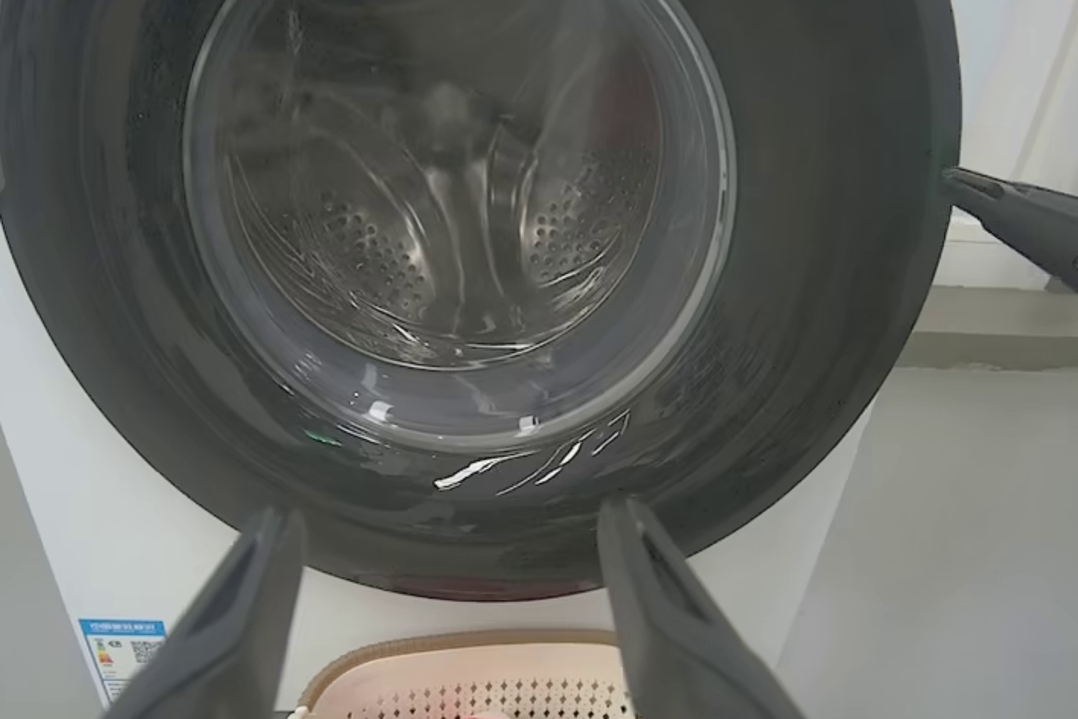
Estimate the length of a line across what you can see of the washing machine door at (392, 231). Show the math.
Physical span ≈ 47.1 cm
Edge pixels: (3, 231), (944, 231)
Span in the image = 944 - 3 = 941 px
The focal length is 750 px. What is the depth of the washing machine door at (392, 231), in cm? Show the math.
Depth = focal length × physical span / span in the image = 750 × 47.1 / 941 = 37.5 cm
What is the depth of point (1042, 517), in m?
0.924
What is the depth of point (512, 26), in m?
0.389
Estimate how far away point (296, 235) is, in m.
0.474
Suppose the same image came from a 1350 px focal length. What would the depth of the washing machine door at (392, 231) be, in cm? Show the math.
Depth = focal length × physical span / span in the image = 1350 × 47.1 / 941 = 67.6 cm
